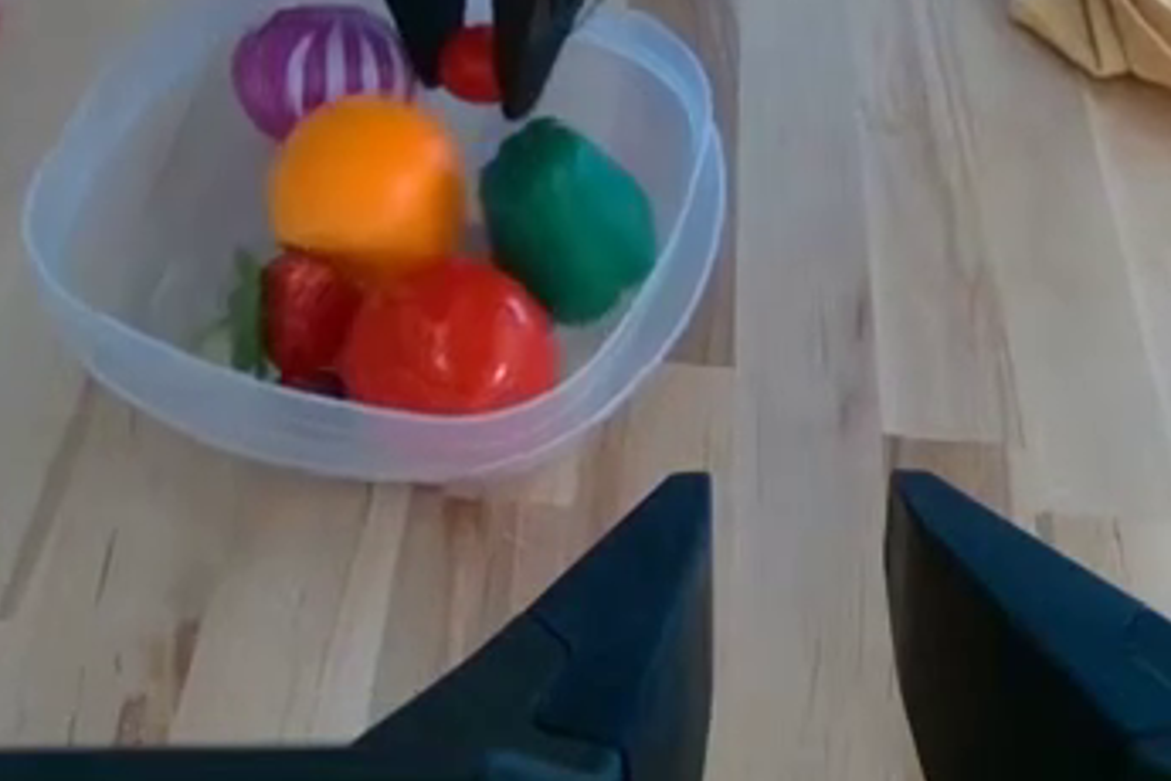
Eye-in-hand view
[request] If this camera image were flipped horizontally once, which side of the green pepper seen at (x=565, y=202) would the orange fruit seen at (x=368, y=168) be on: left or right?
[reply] Right.
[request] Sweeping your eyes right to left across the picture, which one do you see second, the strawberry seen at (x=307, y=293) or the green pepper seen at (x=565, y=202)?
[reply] The strawberry.
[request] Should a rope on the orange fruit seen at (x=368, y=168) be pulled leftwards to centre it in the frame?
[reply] No.
